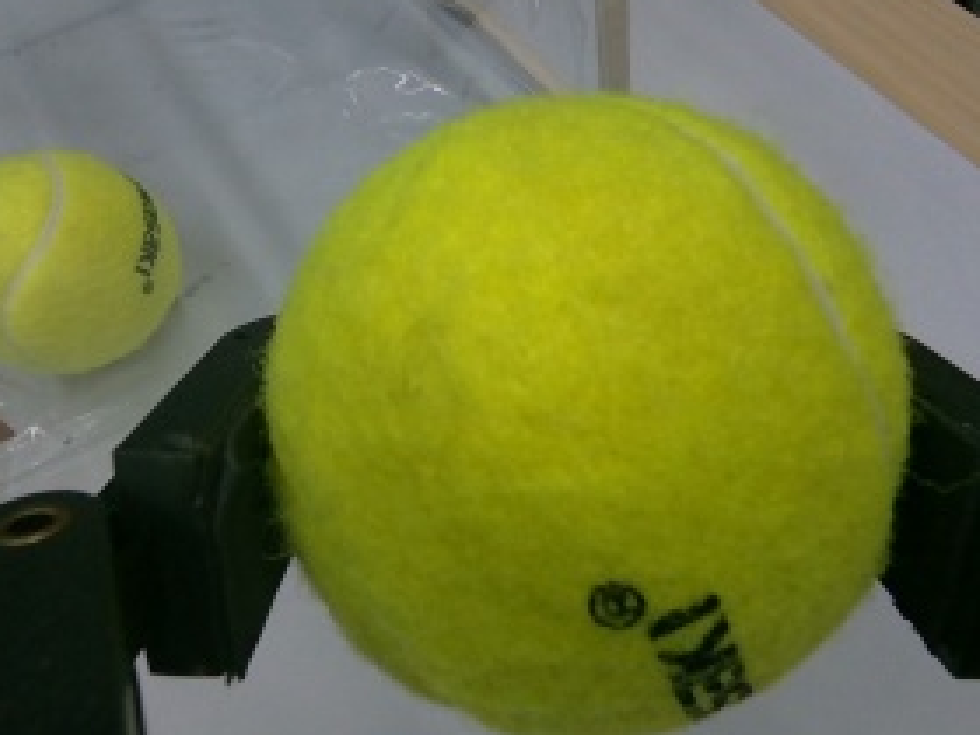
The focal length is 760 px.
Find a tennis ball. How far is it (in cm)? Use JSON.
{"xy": [586, 369], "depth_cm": 6.0}
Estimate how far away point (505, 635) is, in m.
0.065
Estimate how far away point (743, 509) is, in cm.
6.2
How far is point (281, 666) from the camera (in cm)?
20.0
